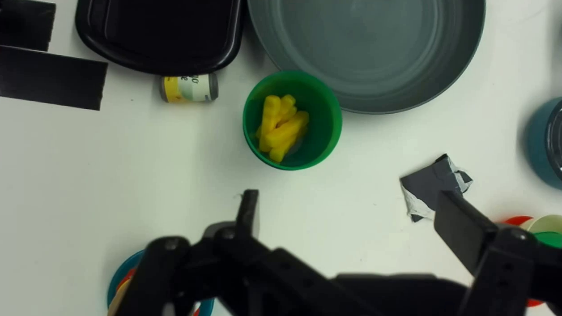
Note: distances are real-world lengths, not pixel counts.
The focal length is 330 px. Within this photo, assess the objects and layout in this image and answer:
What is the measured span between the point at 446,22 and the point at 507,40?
0.283 feet

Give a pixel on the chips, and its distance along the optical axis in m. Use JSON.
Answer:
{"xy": [288, 132], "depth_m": 0.289}

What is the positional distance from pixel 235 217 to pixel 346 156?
135 millimetres

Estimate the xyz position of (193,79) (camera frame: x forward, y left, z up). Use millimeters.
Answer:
(313, 83, 75)

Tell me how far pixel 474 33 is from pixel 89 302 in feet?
1.555

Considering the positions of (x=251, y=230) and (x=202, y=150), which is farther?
(x=202, y=150)

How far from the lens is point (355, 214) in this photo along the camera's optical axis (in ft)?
1.158

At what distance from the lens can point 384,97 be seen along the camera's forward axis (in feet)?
1.158

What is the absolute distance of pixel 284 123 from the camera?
29.4 cm

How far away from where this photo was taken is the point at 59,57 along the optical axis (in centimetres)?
32.5

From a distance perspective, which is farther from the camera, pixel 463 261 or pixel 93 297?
pixel 93 297

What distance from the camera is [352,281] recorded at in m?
0.094

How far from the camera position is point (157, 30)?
1.096ft

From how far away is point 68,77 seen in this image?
32.5 cm

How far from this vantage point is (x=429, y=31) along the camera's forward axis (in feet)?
1.193

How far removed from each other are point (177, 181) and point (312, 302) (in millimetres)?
279

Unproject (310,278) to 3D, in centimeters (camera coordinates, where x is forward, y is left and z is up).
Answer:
(8.7, -0.8, -3.2)

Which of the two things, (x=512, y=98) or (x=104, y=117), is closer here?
(x=104, y=117)
